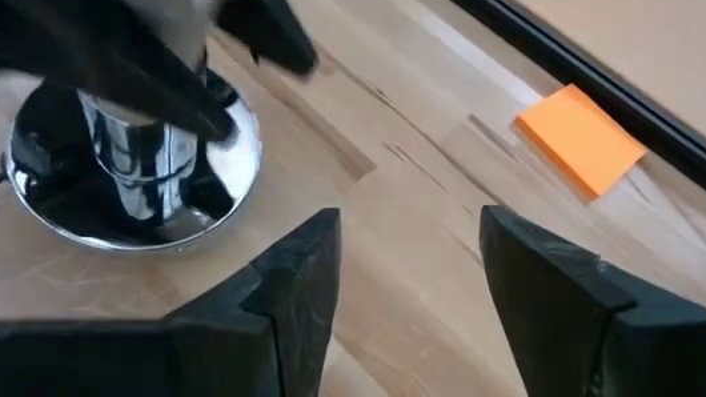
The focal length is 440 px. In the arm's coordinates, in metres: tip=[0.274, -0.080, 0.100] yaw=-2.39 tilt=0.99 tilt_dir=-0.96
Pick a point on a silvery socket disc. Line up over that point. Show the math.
Silvery socket disc: pixel (131, 171)
Spot straight below the gripper: (348, 340)
Offset right in the image ≈ -0.101 m
Offset up in the image ≈ 0.052 m
Image right, in the arm's axes = (cos(yaw), sin(yaw)) = (cos(-2.39), sin(-2.39)) = (-0.731, -0.683)
Image up, in the arm's axes = (-sin(yaw), cos(yaw)) = (0.683, -0.731)
Move = offset right * image right + offset up * image up = -0.101 * (-0.731, -0.683) + 0.052 * (0.683, -0.731) = (0.109, 0.031) m
Goal = tip + move = (0.274, -0.080) + (0.109, 0.031) = (0.383, -0.049) m
Distance to move = sqrt(0.109^2 + 0.031^2) = 0.113 m
Lined up before moving (within 0.02 m)? 0.113 >= 0.02, so no
